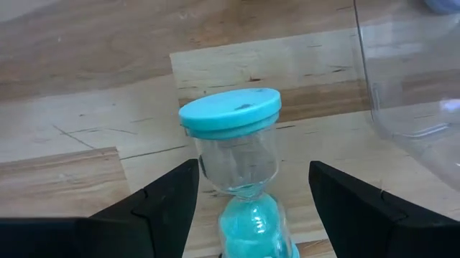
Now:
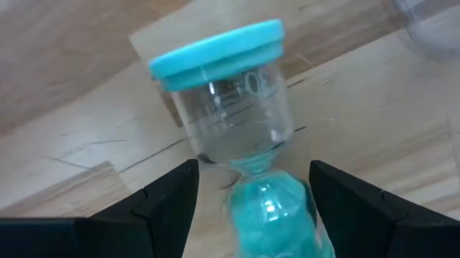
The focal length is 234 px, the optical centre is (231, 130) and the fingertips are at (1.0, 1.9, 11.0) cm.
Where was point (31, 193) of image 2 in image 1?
[30, 157]
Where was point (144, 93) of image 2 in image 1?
[166, 101]
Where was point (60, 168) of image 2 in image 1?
[67, 142]
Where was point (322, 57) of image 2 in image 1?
[311, 113]
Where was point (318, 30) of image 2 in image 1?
[313, 94]
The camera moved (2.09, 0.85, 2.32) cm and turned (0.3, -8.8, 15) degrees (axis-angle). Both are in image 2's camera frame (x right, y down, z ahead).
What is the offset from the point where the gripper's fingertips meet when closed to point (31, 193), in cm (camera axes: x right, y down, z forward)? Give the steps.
Match in image 1: (30, 157)
Lens distortion: small
Without the rotation = (30, 157) rotated by (-0.3, 8.8, -15) degrees = (97, 197)
Parallax in x = 97 − 31 = 66 px
Pixels from centre = 97 − 231 = -134 px
Depth = (focal length × move right − pixels from centre × move ahead) ÷ parallax = (234 × 2.09 − (-134) × 2.32) ÷ 66 = (489.06 − (-310.88)) ÷ 66 = 799.94 ÷ 66 = 12.1 cm
Right of the camera ≈ -10.5 cm
Down from the camera ≈ 3.3 cm
From the fingertips = (right, down, depth) − fingertips = (-10.5, 3.3, 12.1) − (1.0, 1.9, 11.0) = (-11.5, 1.4, 1.1) cm
Would the fingertips close on that exact spot? no
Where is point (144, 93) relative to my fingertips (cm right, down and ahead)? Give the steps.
Match in image 1: (166, 101)
Lens distortion: small
Without the rotation = (166, 101) rotated by (-0.3, 8.8, -15) degrees = (198, 116)
Parallax in x = 198 − 144 = 54 px
Pixels from centre = 198 − 231 = -33 px
Depth = (focal length × move right − pixels from centre × move ahead) ÷ parallax = (234 × 2.09 − (-33) × 2.32) ÷ 54 = (489.06 − (-76.56)) ÷ 54 = 565.62 ÷ 54 = 10.5 cm
Right of the camera = (x − centre x) × depth ÷ focal length = (144 − 231) × 10.5 ÷ 234 = -3.9 cm
Down from the camera = (y − centre y) × depth ÷ focal length = (93 − 130) × 10.5 ÷ 234 = -1.7 cm
From the fingertips = (right, down, depth) − fingertips = (-3.9, -1.7, 10.5) − (1.0, 1.9, 11.0) = (-4.9, -3.6, -0.5) cm
Would the fingertips close on that exact spot? no
